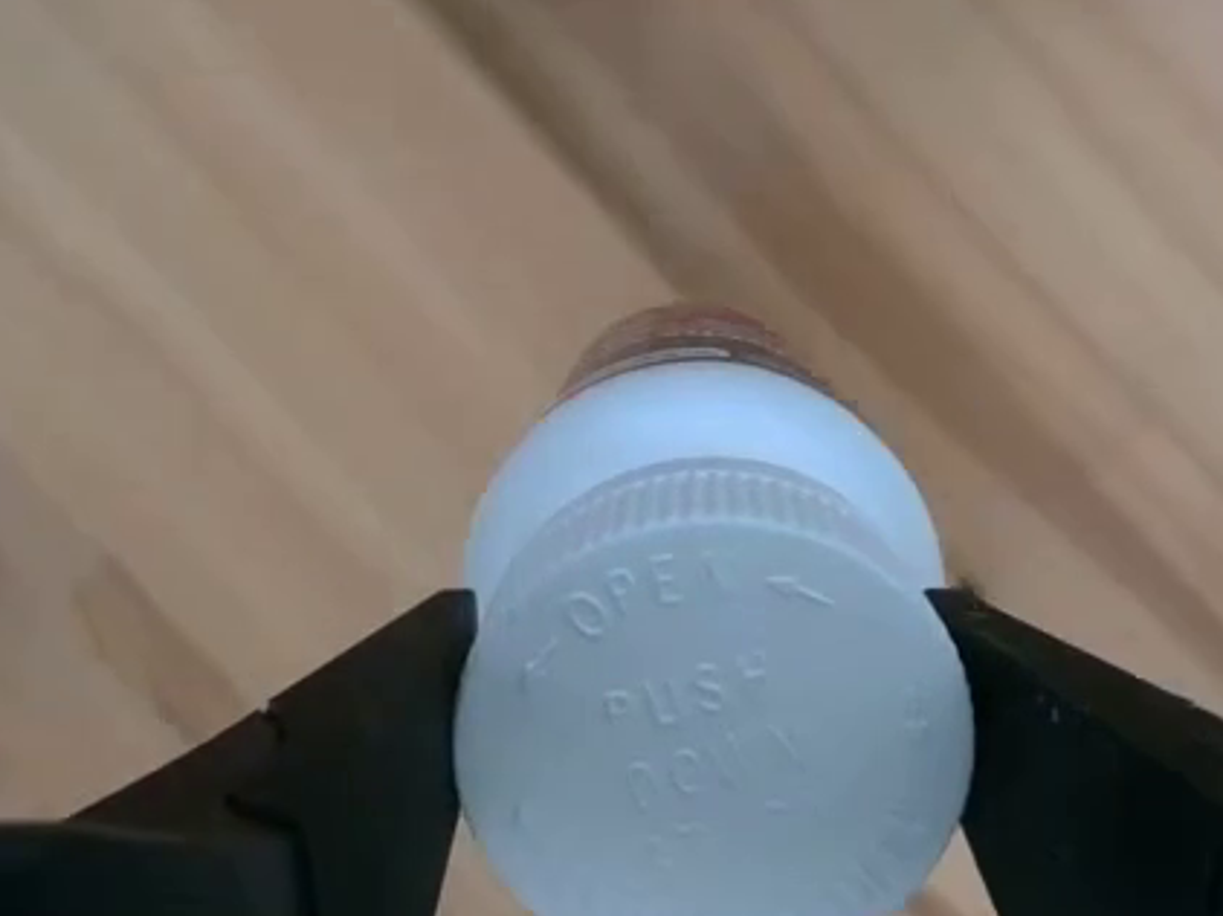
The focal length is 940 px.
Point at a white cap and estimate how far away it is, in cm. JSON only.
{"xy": [720, 717], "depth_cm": 8.9}
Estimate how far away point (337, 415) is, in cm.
28.6
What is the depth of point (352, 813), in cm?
6.7
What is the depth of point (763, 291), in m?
0.30
